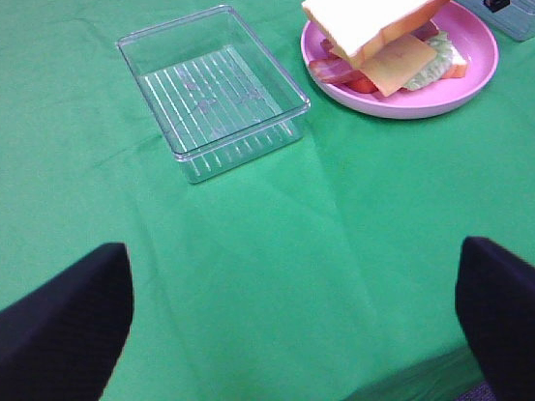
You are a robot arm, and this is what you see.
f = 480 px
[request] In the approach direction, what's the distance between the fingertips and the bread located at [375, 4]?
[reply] Close to 14.1 inches.
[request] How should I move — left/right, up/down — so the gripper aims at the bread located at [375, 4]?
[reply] Move 3.2 inches to the right and 1.6 inches up.
